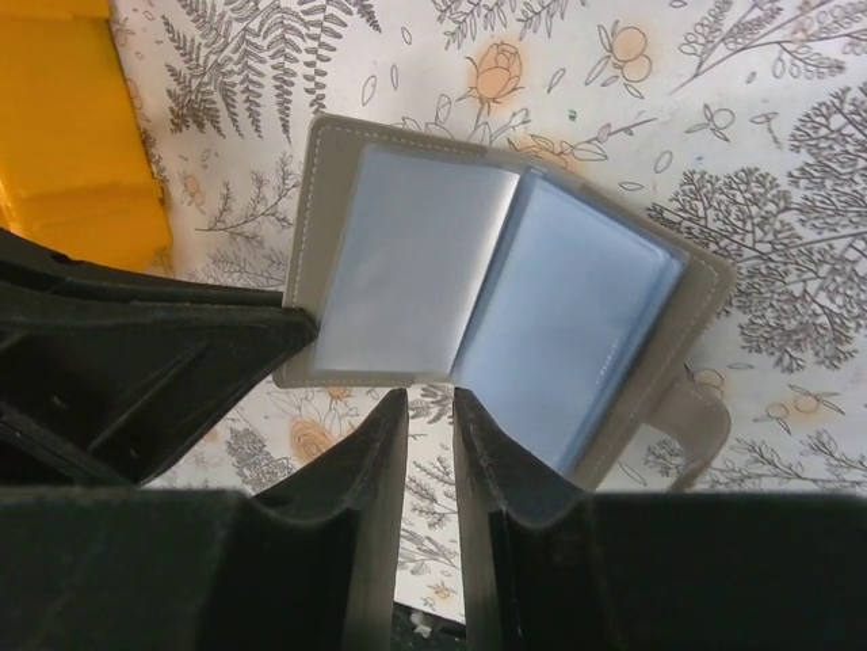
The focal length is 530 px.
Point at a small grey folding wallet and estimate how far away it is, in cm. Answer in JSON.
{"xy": [458, 263], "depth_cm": 19.6}
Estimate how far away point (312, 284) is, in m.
0.183
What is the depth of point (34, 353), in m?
0.151
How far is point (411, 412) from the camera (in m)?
0.268
